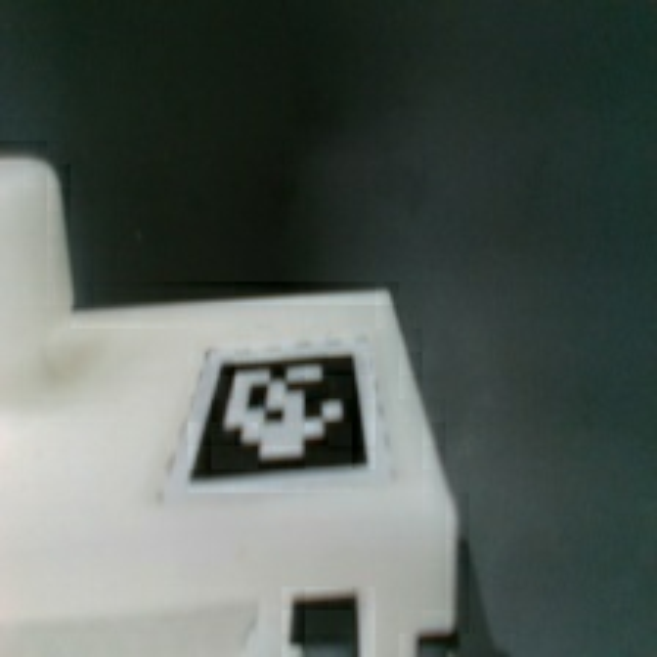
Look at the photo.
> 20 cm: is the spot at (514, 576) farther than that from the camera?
no
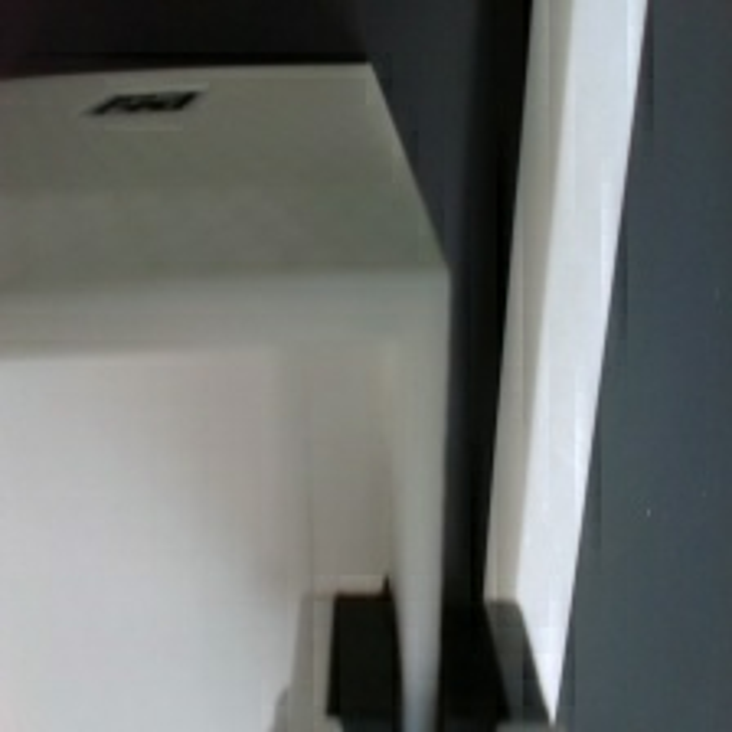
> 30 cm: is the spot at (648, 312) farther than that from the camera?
no
